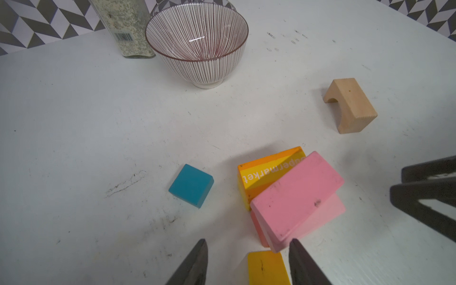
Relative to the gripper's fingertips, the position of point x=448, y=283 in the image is lower.
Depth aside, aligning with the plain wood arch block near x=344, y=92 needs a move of 12.1 centimetres right and 6.7 centimetres up.
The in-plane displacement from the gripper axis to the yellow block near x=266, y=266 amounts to 1.6 centimetres right and 4.0 centimetres down.
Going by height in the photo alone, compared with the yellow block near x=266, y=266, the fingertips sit higher.
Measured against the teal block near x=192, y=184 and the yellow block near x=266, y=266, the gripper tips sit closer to the yellow block.
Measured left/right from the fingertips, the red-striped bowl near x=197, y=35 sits 6.6 centimetres left.
